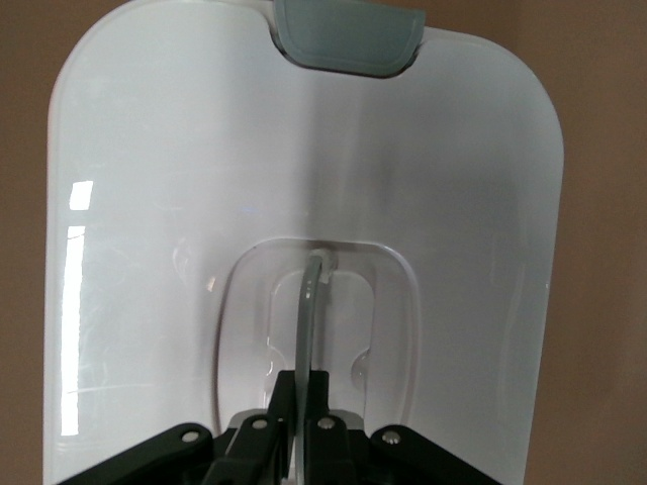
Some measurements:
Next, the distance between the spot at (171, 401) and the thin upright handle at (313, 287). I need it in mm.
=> 100 millimeters
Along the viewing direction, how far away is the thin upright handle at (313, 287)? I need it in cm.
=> 19.9 centimeters
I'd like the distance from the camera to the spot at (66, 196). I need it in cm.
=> 18.8 centimeters
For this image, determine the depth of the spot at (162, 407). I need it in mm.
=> 208 millimeters
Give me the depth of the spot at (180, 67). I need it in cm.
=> 19.2 centimeters
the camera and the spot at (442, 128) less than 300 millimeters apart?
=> Yes
